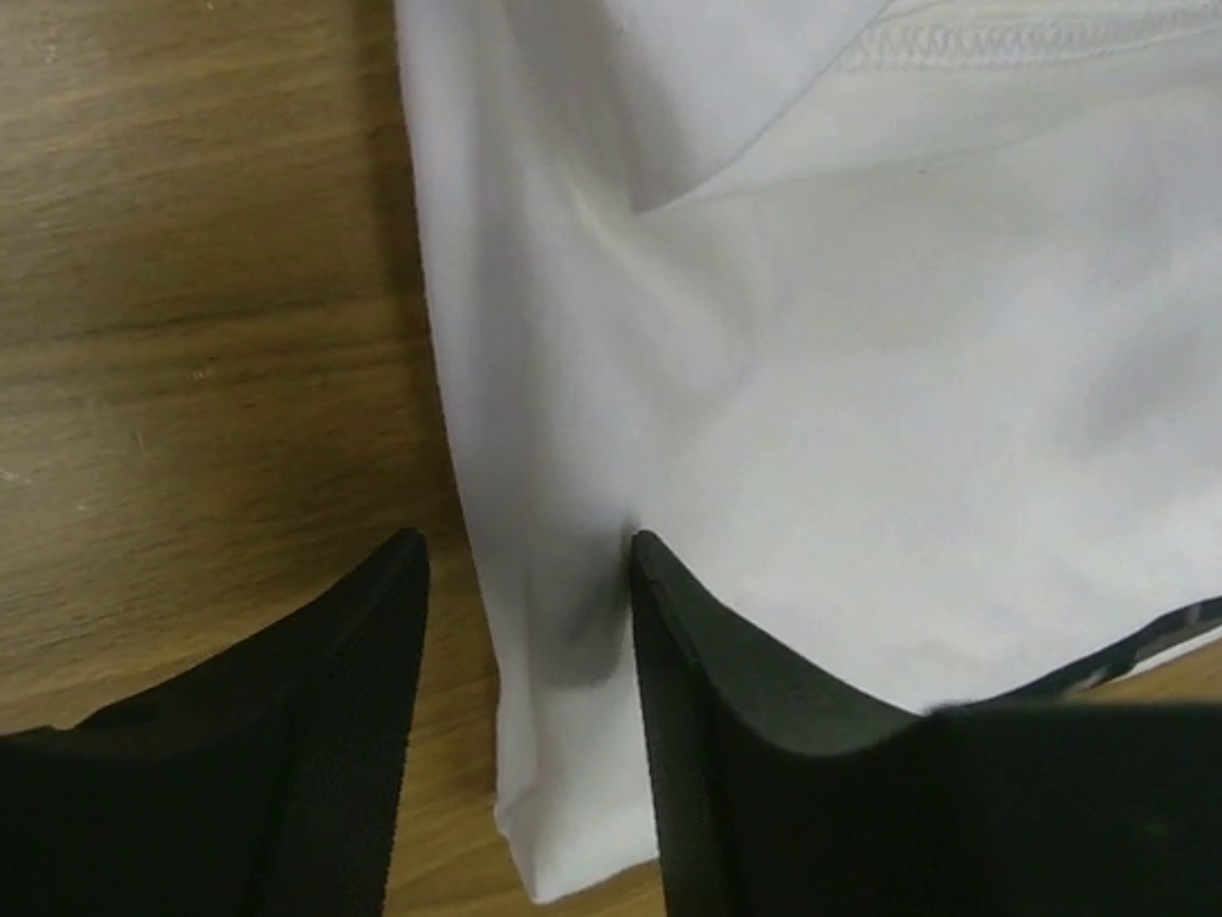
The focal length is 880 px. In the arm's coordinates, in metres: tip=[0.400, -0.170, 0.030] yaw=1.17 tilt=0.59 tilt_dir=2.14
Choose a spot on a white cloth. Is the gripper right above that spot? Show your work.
White cloth: pixel (847, 212)
Going straight down, the gripper lands at: (523, 548)
Offset right in the picture ≈ 0.054 m
Offset up in the picture ≈ 0.053 m
Picture right, in the arm's axes = (cos(yaw), sin(yaw)) = (cos(1.17), sin(1.17)) = (0.390, 0.921)
Picture up, in the arm's axes = (-sin(yaw), cos(yaw)) = (-0.921, 0.390)
Move = offset right × picture right + offset up × picture up = 0.054 × (0.390, 0.921) + 0.053 × (-0.921, 0.390) = (-0.028, 0.070) m
Goal = tip + move = (0.400, -0.170) + (-0.028, 0.070) = (0.372, -0.100) m
Length of the move = √((-0.028)² + 0.070²) = 0.075 m
Lined up (within 0.02 m)? 0.075 ≥ 0.02, so no
